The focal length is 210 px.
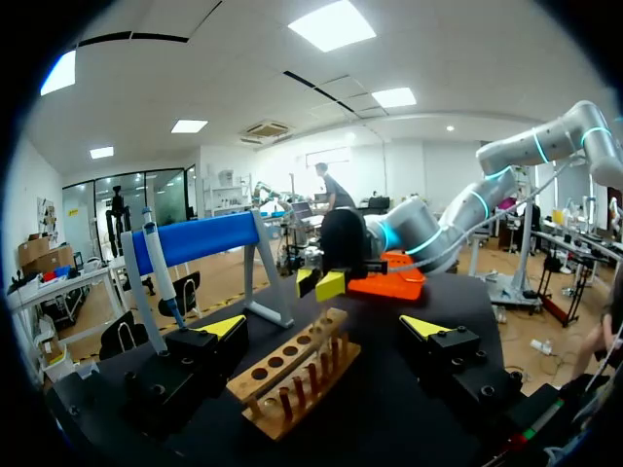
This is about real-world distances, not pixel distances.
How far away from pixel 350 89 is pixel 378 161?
9.461 ft

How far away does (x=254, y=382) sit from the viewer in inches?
7.91

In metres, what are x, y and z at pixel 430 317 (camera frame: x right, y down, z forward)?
(0.270, 0.183, 0.439)

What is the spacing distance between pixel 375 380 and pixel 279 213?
336.7cm

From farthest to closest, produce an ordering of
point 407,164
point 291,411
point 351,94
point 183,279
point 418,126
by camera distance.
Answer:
point 407,164 → point 418,126 → point 351,94 → point 183,279 → point 291,411

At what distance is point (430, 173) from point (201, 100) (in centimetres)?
496.3

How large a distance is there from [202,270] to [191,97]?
2.73m

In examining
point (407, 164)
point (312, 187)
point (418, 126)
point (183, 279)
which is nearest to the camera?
point (183, 279)

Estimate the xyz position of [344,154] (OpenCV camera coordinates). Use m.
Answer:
(0.636, -2.558, 5.496)

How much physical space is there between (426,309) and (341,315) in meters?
0.27

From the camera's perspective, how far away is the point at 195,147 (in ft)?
12.79

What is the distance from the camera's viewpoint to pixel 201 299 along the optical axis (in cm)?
212.2

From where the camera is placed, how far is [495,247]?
336.1 centimetres

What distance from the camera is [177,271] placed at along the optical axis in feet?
6.13

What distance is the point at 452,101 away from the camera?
7.322 ft

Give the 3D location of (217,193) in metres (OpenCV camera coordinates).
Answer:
(-2.443, -1.190, 4.314)

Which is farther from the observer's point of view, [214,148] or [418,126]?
[214,148]

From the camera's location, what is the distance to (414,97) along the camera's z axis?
2398 mm

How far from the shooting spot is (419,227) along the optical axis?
0.39 m

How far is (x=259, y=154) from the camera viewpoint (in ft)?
16.89

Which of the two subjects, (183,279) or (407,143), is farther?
(407,143)

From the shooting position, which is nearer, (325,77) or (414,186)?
(325,77)

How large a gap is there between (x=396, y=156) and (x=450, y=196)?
1681 mm
